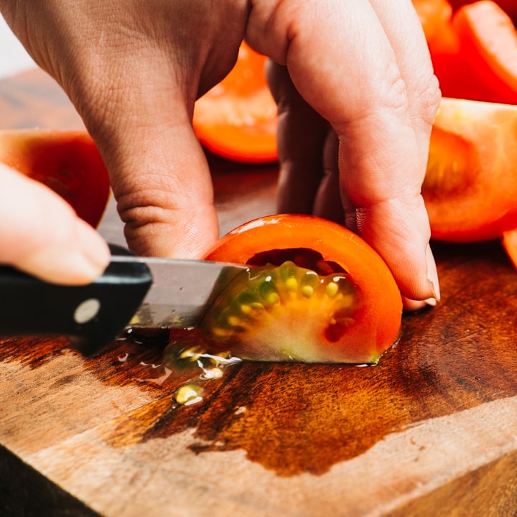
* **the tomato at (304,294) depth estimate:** 27.0 cm.
